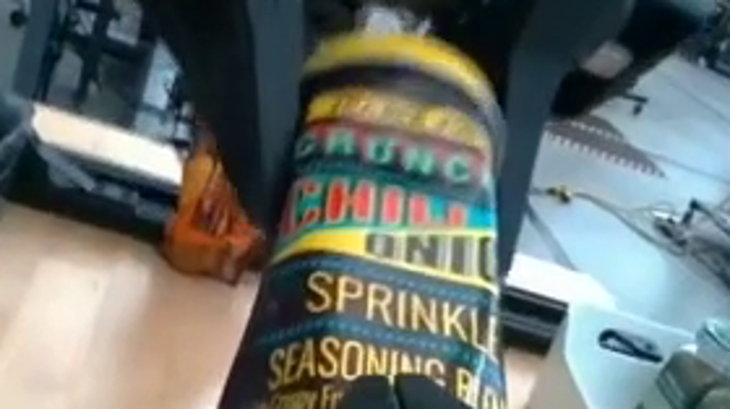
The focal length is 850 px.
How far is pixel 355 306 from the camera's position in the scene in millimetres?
124

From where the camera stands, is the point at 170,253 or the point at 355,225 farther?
the point at 170,253

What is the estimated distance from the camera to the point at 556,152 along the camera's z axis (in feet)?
15.60

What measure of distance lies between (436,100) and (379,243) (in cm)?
4.1

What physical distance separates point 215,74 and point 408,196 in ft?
0.18

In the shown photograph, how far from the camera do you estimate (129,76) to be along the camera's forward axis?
113.60 inches

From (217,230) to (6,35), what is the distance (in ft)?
8.35

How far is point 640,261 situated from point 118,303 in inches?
135.69

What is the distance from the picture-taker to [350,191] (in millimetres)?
146

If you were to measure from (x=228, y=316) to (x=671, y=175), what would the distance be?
4.84 meters

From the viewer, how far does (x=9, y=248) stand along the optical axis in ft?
1.75

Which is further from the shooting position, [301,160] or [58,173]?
[58,173]

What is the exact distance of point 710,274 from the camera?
12.863ft

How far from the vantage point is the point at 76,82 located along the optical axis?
9.065 ft

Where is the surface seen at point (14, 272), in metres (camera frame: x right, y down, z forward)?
(-0.220, 0.042, 0.513)

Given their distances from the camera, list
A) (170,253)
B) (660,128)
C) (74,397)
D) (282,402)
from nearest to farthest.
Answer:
(282,402) → (74,397) → (170,253) → (660,128)

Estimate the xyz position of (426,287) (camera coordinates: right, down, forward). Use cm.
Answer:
(0.9, 1.3, 13.4)

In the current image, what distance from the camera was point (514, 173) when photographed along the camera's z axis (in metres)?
0.19

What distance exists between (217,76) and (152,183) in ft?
1.59

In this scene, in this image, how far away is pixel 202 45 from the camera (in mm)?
184

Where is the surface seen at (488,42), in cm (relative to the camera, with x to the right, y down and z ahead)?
(3.0, -3.9, 21.5)

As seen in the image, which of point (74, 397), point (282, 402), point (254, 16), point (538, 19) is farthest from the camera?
point (74, 397)

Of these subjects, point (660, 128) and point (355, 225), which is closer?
point (355, 225)
